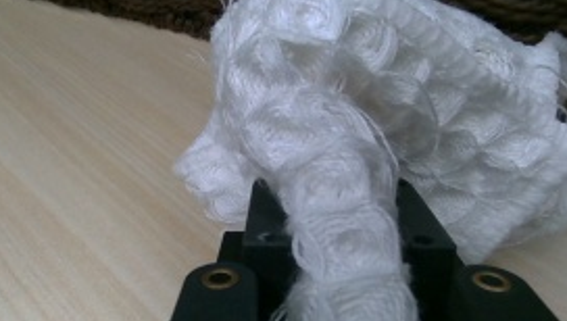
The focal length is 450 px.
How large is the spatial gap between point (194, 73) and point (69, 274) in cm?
9.8

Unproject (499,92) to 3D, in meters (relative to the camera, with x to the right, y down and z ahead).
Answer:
(0.043, -0.013, 0.091)

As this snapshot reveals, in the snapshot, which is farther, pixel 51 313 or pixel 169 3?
pixel 169 3

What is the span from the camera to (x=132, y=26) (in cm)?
22.7

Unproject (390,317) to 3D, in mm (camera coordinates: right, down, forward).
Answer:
(16, 23, 65)

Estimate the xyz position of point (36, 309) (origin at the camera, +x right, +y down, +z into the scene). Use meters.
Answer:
(-0.081, 0.049, 0.146)

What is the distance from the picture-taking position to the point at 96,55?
21.7cm

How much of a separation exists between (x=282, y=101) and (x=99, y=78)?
152 mm

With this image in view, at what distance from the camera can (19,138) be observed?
19.0cm

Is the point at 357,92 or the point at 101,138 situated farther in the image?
the point at 101,138

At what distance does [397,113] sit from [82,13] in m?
0.207

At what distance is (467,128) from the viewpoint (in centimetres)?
9.4

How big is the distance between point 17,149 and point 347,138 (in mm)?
161

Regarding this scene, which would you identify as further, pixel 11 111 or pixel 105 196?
pixel 11 111

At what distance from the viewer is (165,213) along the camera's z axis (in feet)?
0.533

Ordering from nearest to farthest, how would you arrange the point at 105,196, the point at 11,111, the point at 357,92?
the point at 357,92, the point at 105,196, the point at 11,111

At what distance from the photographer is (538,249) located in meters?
0.141

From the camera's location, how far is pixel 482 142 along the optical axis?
9.4 cm

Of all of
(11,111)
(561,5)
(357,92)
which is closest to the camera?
(357,92)

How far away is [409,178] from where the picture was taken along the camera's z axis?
9.9 cm

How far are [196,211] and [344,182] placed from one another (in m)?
0.095

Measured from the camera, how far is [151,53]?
21.4 cm

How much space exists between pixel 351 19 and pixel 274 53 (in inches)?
0.58
